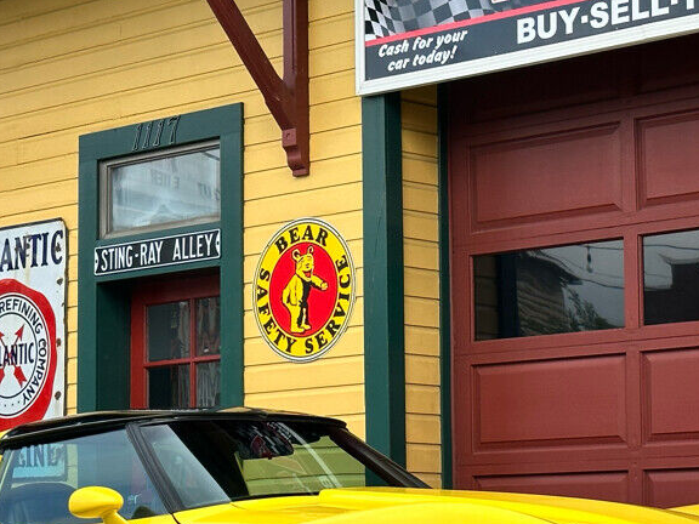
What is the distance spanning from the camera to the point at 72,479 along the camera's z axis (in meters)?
6.96

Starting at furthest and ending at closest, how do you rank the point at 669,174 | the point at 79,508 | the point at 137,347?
the point at 137,347
the point at 669,174
the point at 79,508

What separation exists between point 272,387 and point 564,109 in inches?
87.6

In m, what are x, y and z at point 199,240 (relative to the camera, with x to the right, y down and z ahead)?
(-0.86, -0.12, 11.47)

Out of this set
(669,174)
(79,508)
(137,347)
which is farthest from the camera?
(137,347)

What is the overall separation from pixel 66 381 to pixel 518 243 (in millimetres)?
3254

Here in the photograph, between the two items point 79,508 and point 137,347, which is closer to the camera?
point 79,508

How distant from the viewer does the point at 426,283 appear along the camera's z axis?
34.8 ft

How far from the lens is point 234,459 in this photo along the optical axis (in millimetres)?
6848

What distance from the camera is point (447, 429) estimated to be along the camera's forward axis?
34.8ft

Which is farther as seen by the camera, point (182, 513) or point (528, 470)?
point (528, 470)

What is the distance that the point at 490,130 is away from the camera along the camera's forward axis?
1064 centimetres

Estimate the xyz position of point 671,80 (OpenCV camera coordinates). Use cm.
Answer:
(159, -90, 987)

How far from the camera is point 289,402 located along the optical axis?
10.9 meters

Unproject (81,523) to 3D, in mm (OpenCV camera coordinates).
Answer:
(-923, 902, 6862)

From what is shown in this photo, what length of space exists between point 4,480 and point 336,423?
128 centimetres

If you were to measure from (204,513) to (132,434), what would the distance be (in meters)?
0.58

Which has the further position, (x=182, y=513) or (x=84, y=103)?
(x=84, y=103)

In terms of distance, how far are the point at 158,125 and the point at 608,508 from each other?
6.01m

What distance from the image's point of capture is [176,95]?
460 inches

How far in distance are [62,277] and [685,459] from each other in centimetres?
440

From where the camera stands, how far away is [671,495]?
959 centimetres

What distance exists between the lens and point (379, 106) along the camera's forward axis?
10.5 metres
